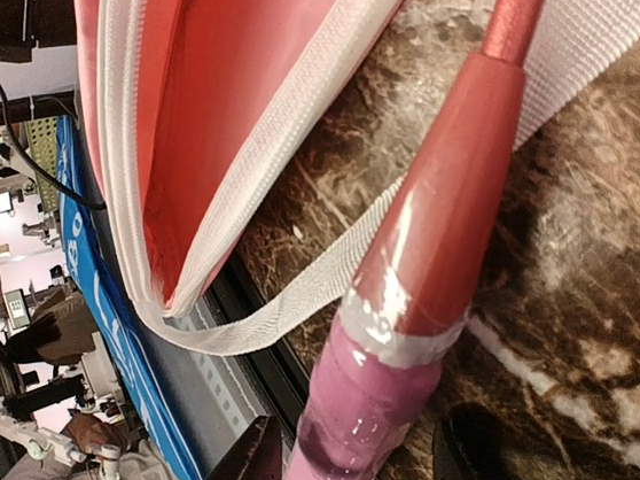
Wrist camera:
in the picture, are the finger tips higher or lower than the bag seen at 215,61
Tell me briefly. The finger tips are lower in the picture.
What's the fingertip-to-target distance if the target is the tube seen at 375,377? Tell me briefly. 0.035 m in a straight line.
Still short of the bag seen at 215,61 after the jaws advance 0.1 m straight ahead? no
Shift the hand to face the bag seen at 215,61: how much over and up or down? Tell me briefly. Approximately 0.046 m left and 0.089 m up.
